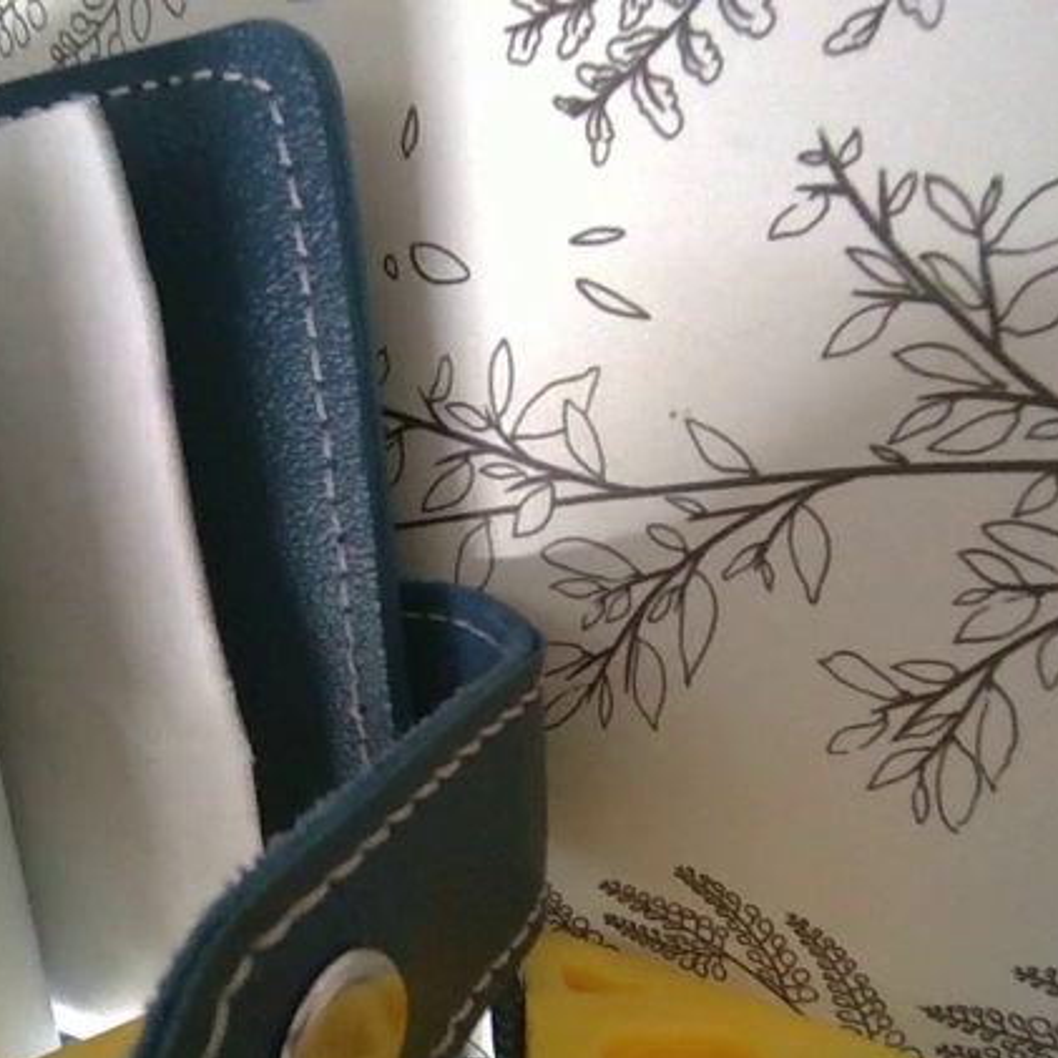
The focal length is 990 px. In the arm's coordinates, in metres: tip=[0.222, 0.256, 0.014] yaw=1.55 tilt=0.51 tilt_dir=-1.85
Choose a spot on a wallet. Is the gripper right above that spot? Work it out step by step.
Wallet: at (385, 692)
Spot straight below the gripper: (465, 953)
Gap right in the picture: about -0.001 m
Gap up in the picture: about 0.032 m
Picture right, in the arm's axes = (cos(yaw), sin(yaw)) = (cos(1.55), sin(1.55)) = (0.021, 1.000)
Picture up, in the arm's axes = (-sin(yaw), cos(yaw)) = (-1.000, 0.021)
Move = gap right * picture right + gap up * picture up = -0.001 * (0.021, 1.000) + 0.032 * (-1.000, 0.021) = (-0.032, 0.000) m
New position = tip + move = (0.222, 0.256) + (-0.032, 0.000) = (0.190, 0.256) m
Distance to move = sqrt((-0.032)^2 + 0.000^2) = 0.032 m
Lined up (within 0.02 m)? 0.032 >= 0.02, so no
